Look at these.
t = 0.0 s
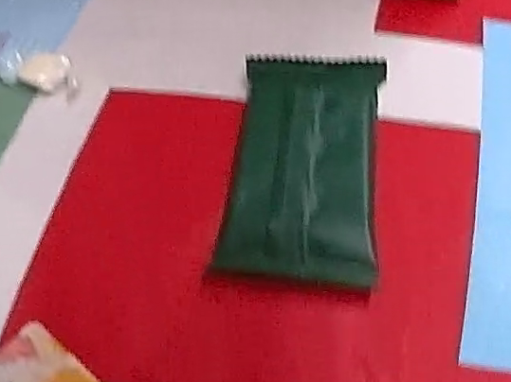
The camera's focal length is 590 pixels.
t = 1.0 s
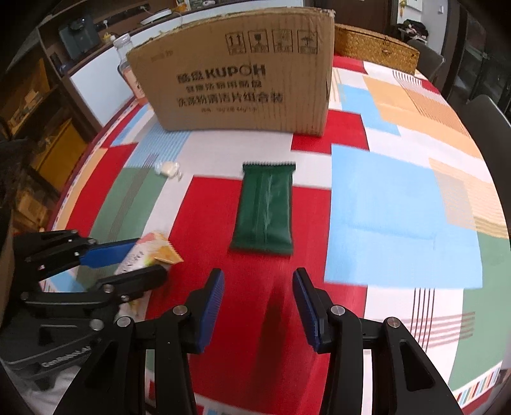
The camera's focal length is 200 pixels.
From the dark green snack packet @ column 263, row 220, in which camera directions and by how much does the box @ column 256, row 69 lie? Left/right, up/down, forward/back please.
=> left by 0.007 m, then up by 0.147 m, then back by 0.019 m
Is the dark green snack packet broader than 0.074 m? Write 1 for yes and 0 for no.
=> 0
